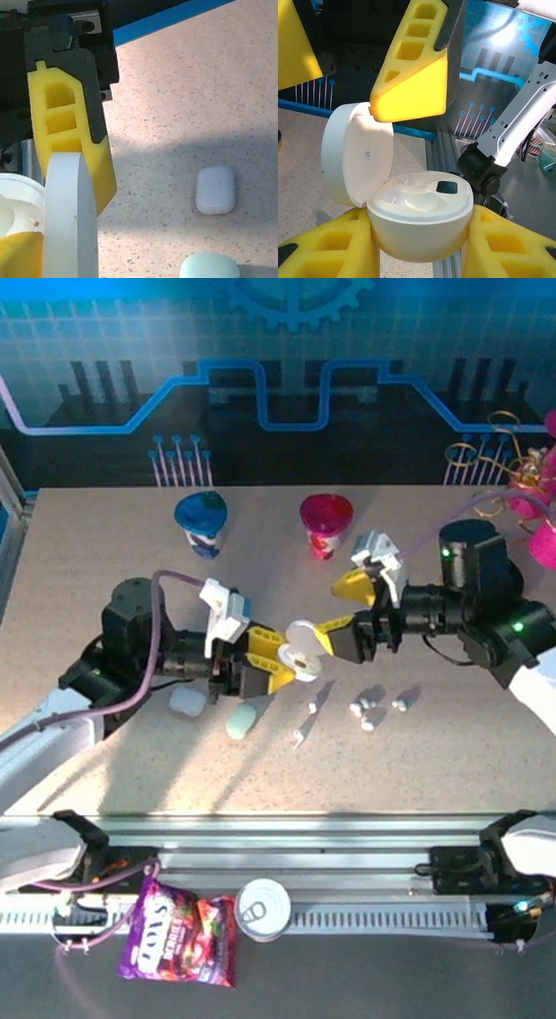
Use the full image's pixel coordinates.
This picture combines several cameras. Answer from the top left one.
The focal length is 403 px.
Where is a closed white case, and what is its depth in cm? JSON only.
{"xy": [216, 189], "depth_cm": 45.3}
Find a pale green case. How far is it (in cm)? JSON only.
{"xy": [210, 276], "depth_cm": 38.1}
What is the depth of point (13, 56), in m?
0.17
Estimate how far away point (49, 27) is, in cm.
16.0
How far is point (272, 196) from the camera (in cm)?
45.3
